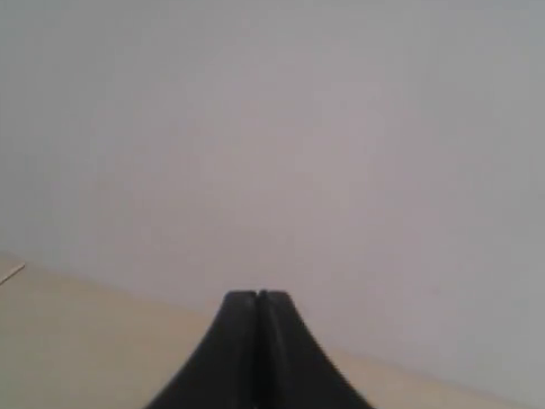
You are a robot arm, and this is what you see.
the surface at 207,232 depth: 27.4 inches
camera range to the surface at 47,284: 27.9 inches
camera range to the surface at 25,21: 24.6 inches
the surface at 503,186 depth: 24.6 inches
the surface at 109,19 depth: 24.1 inches
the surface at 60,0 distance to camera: 24.1 inches
